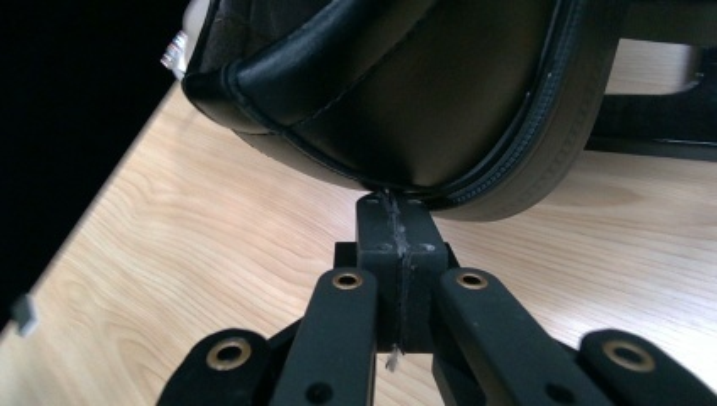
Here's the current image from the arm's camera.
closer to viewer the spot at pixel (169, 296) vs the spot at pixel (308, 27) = The spot at pixel (308, 27).
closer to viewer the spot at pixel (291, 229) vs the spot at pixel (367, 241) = The spot at pixel (367, 241).
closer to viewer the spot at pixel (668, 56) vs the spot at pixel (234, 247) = The spot at pixel (668, 56).
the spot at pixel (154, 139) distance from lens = 41 centimetres.
